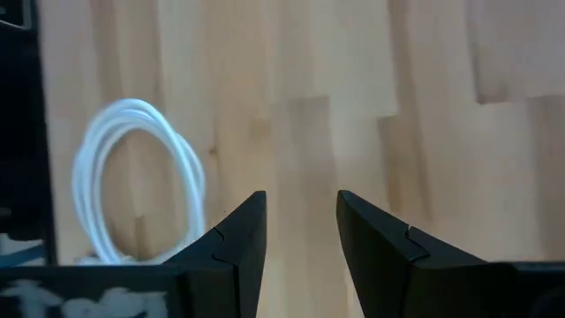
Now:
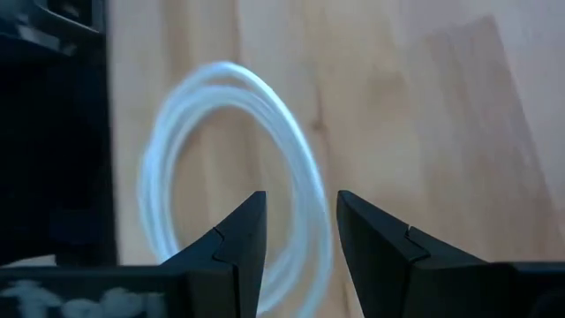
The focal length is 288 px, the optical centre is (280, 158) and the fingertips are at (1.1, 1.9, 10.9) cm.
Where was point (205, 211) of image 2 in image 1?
[129, 204]
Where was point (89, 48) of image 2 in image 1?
[19, 45]
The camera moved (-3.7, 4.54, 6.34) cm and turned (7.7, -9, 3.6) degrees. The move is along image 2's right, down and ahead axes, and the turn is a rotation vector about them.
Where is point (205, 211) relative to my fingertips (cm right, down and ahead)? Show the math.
Same point in image 1: (129, 204)
Lens distortion: small
Without the rotation = (129, 204) rotated by (-7.7, 9, -3.6) degrees = (183, 248)
Shift in y = 248 − 211 = 37 px
Pixels from centre = 248 − 158 = 90 px
Depth = (focal length × move down − pixels from centre × move ahead) ÷ shift = (288 × 4.54 − 90 × 6.34) ÷ 37 = (1307.52 − 570.6) ÷ 37 = 736.92 ÷ 37 = 19.9 cm
Right of the camera = (x − centre x) × depth ÷ focal length = (205 − 280) × 19.9 ÷ 288 = -5.2 cm
Down from the camera = (y − centre y) × depth ÷ focal length = (211 − 158) × 19.9 ÷ 288 = 3.7 cm
From the fingertips = (right, down, depth) − fingertips = (-5.2, 3.7, 19.9) − (1.1, 1.9, 10.9) = (-6.3, 1.8, 9.0) cm
Is that point where the fingertips would close? no
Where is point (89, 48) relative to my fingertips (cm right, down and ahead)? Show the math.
Same point in image 1: (19, 45)
Lens distortion: small
Without the rotation = (19, 45) rotated by (-7.7, 9, -3.6) degrees = (95, 110)
Shift in y = 110 − 48 = 62 px
Pixels from centre = 110 − 158 = -48 px
Depth = (focal length × move down − pixels from centre × move ahead) ÷ shift = (288 × 4.54 − (-48) × 6.34) ÷ 62 = (1307.52 − (-304.32)) ÷ 62 = 1611.84 ÷ 62 = 26.0 cm
Right of the camera ≈ -17.5 cm
Down from the camera ≈ -10.1 cm
From the fingertips = (right, down, depth) − fingertips = (-17.5, -10.1, 26.0) − (1.1, 1.9, 10.9) = (-18.6, -12.0, 15.1) cm
Is that point where the fingertips would close? no
